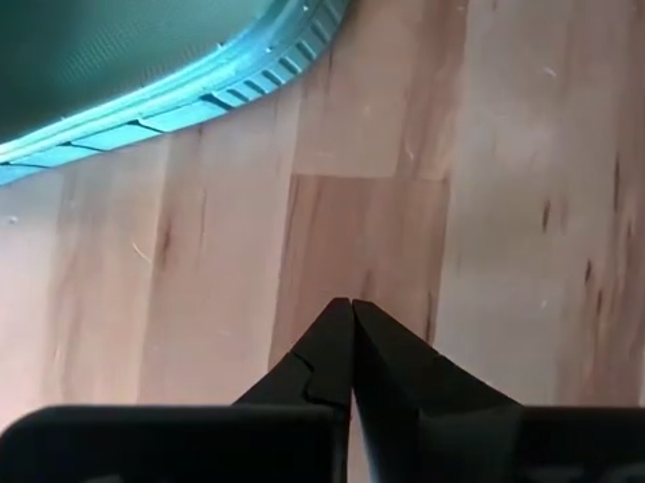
what is distance between pixel (24,201) and pixel (190,421)
(in meters) Digits only. 0.163
what depth is pixel (585,270) at
(in meters) Digits only. 0.099
whats closer to the camera pixel (24,201) or pixel (422,105) pixel (422,105)
hey which is further back, pixel (69,224) or pixel (190,421) pixel (69,224)
Give the depth of pixel (27,71) relative to the camera. (in meters) Digits only. 0.135
